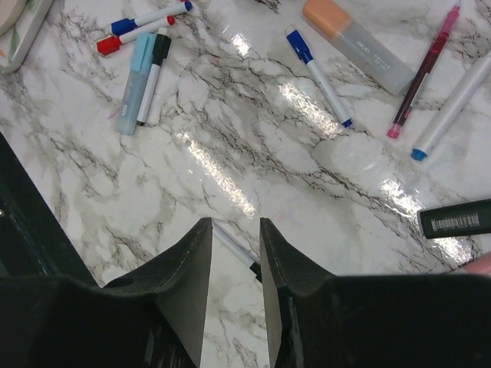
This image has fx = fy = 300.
Q: Does the pink pen at pixel (435,50) lie left or right of the jaws?
A: right
Q: Does the blue-capped pen at pixel (295,40) lie left or right of the jaws?
A: right
Q: How far in the gripper's pointing direction does the pink pen at pixel (435,50) lie beyond the fingertips (mm)?
A: approx. 164mm
Q: How far should the end effector advance along its axis to be level with the blue-capped pen at pixel (295,40) (mm)?
A: approx. 205mm
